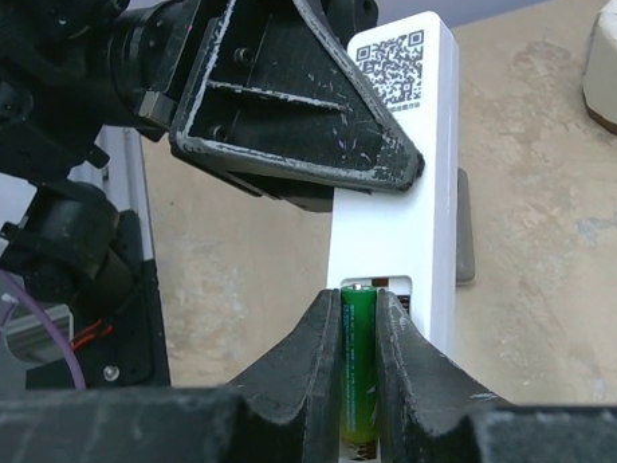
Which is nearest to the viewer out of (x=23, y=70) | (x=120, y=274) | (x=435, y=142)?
(x=435, y=142)

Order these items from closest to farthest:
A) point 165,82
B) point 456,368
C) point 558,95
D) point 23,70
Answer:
point 456,368 < point 165,82 < point 23,70 < point 558,95

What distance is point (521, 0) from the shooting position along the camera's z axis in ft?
2.355

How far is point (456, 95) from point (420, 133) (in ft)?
0.077

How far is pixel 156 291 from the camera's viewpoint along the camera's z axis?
0.539 metres

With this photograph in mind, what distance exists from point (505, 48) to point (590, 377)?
0.425 metres

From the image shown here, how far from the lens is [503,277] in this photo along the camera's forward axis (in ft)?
1.569

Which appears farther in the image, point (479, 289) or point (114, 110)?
point (479, 289)

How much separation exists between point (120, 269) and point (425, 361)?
1.515 ft

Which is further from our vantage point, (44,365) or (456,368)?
(44,365)

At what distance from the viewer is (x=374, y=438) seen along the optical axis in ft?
0.455

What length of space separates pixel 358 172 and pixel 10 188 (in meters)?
0.346

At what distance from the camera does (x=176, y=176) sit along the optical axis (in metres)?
0.627

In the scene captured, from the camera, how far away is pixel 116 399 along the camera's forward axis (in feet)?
0.116

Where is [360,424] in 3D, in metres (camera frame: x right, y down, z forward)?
(0.014, 0.051, 0.138)

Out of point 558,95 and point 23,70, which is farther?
point 558,95

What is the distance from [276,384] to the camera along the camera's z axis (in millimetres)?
83

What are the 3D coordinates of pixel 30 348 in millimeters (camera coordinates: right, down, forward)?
(-262, 111, 523)

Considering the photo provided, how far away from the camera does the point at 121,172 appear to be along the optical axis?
2.115 feet

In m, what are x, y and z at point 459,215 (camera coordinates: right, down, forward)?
(0.147, -0.016, 0.501)

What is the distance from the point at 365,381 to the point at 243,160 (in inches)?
3.11

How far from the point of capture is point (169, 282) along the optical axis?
0.546 metres

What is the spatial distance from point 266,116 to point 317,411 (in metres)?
0.124
